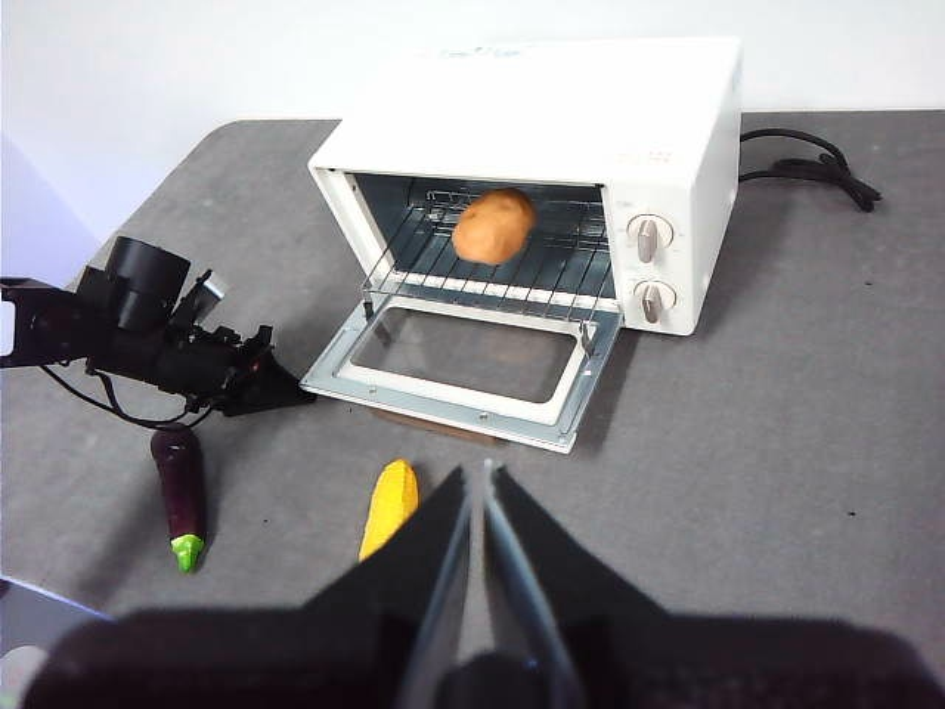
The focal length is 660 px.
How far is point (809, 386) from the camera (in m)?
0.59
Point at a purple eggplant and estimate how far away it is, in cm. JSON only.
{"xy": [180, 495], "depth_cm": 64.2}
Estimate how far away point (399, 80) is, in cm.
69.2
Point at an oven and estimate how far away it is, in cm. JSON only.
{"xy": [561, 105], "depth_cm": 59.3}
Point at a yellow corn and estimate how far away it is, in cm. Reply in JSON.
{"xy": [389, 505], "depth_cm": 57.3}
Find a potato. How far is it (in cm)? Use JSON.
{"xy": [492, 225], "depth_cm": 61.2}
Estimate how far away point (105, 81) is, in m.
1.18
